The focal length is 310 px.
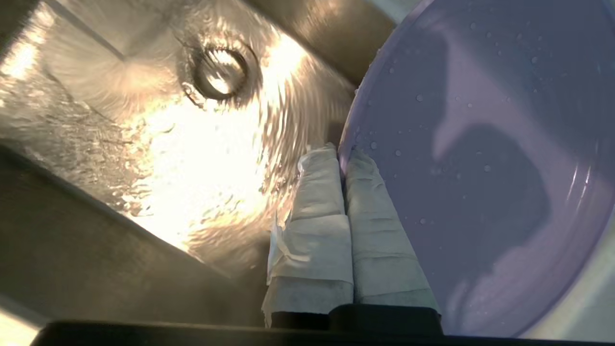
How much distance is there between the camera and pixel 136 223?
47.2cm

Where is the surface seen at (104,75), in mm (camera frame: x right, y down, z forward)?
(-300, -145, 450)

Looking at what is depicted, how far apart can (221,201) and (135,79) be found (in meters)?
0.222

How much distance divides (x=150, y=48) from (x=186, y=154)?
0.164 metres

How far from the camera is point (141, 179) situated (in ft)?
1.519

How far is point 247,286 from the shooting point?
0.491 metres

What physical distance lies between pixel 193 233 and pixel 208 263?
52 millimetres

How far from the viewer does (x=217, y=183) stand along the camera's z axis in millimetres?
484

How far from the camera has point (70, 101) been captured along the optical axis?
0.445 meters

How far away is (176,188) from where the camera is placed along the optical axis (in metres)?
0.475

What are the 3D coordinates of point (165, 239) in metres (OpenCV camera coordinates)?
(-0.226, 0.102, 0.482)

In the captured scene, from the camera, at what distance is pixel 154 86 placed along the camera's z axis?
0.459m

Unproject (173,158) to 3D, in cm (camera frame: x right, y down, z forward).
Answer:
(-20.8, -2.4, 47.1)

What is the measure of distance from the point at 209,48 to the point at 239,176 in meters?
0.195

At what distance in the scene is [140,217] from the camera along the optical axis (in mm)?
471

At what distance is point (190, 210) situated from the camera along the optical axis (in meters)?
0.480
